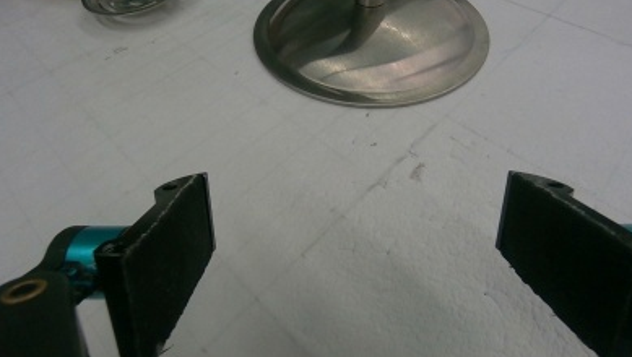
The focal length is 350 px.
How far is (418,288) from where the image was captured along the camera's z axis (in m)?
0.126

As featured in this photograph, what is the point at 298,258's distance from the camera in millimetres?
135

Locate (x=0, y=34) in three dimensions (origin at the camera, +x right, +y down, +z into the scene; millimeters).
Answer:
(-215, -98, 241)

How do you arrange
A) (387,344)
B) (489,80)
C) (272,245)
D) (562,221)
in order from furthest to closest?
(489,80) > (272,245) > (387,344) > (562,221)

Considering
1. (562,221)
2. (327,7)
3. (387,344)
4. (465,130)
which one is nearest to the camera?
(562,221)

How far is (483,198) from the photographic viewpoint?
0.145m

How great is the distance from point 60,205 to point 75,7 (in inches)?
7.28

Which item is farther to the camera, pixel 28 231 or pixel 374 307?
pixel 28 231

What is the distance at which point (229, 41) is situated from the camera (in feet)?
0.729

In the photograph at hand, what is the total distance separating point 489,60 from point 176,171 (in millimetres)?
179

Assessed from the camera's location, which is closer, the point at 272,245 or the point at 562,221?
the point at 562,221

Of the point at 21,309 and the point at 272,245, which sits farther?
the point at 272,245

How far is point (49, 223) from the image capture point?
0.150m

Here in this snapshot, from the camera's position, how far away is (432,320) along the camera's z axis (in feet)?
0.390

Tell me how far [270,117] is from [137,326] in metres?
0.133

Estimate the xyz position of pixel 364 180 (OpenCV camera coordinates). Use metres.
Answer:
(0.021, 0.001, 0.154)

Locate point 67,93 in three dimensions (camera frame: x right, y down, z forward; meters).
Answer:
(-0.142, -0.049, 0.200)

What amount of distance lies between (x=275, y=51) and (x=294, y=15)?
3.8 centimetres

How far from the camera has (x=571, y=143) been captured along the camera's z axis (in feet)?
0.525

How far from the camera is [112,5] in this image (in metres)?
0.245

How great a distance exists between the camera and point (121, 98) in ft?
0.642

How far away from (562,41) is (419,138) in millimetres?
121

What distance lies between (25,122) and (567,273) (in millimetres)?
244
